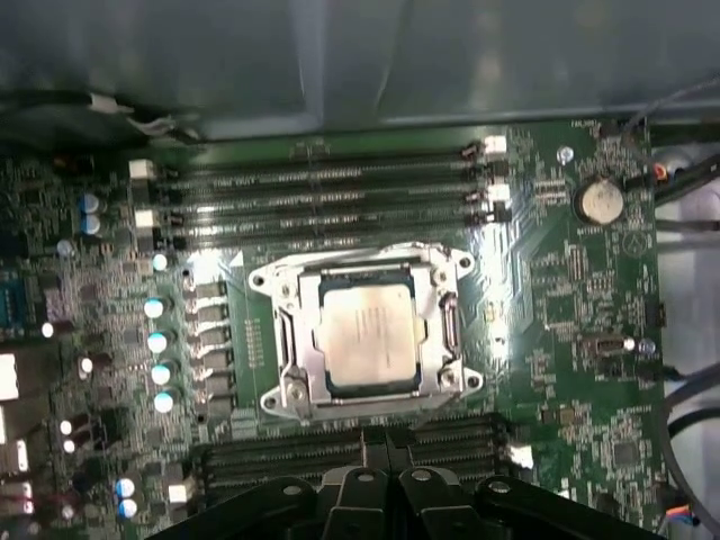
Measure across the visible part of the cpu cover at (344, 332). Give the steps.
Real size ≈ 8.3 cm
Opposite edges: (274, 339), (458, 322)
Size in pixels = √((458 - 274)² + (339 - 322)²) = 185 px
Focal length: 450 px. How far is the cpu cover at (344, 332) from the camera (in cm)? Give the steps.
Distance = focal length × real size / size in pixels = 450 × 8.3 / 185 = 20.2 cm
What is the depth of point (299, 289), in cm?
19.7
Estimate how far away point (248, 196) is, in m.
0.197
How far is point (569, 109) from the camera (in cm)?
20.0
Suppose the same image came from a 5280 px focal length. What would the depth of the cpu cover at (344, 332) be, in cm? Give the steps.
Distance = focal length × real size / size in pixels = 5280 × 8.3 / 185 = 236.9 cm
